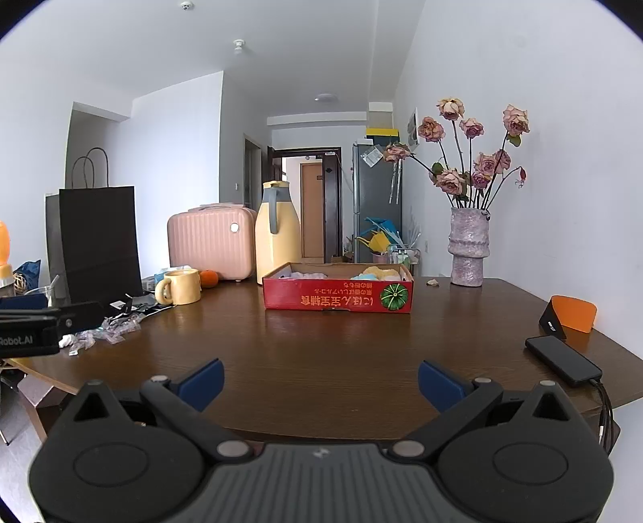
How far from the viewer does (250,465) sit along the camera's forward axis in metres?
0.053

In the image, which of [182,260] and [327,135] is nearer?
[182,260]

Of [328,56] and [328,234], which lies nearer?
[328,56]

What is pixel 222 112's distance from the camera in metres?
2.821

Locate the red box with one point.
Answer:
(336, 299)

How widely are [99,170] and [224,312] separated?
397.2 centimetres

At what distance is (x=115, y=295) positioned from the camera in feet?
2.150

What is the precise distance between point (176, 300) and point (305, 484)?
0.751 m

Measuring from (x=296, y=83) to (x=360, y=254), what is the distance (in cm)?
239.0

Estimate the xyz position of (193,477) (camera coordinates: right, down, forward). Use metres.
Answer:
(-0.026, 0.038, 0.047)

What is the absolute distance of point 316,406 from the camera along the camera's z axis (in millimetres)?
320

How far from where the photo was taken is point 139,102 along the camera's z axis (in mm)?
2749

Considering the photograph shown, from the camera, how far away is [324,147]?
188.83 inches

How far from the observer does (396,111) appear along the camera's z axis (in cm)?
320.3

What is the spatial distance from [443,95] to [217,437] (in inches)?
78.46

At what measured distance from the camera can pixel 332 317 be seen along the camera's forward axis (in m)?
0.613

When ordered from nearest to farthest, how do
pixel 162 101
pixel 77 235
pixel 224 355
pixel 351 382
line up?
1. pixel 351 382
2. pixel 224 355
3. pixel 77 235
4. pixel 162 101

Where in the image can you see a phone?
(562, 360)

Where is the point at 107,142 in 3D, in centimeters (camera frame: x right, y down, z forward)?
(-287.1, -195.0, 287.6)
